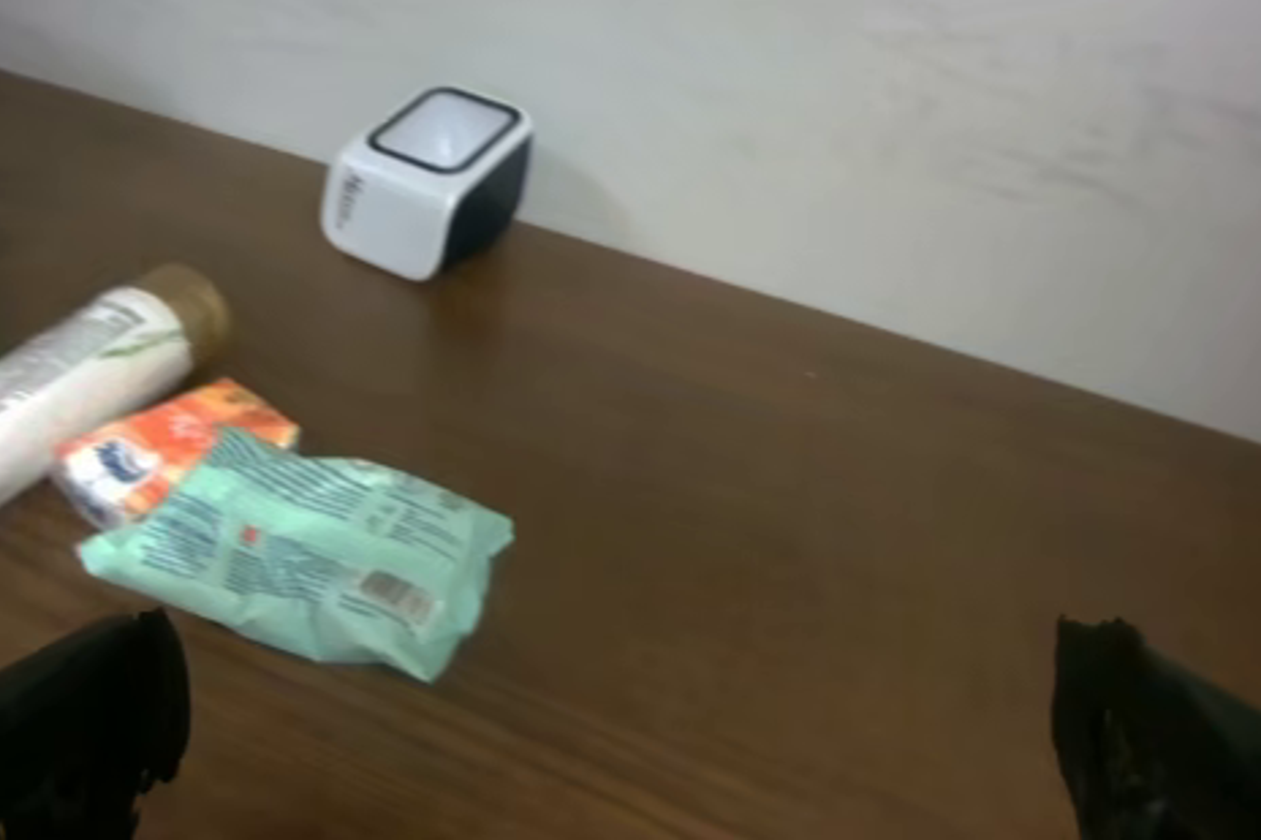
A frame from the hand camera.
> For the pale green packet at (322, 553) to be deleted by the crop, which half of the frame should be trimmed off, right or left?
Left.
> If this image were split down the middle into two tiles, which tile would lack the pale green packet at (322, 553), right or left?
Right.
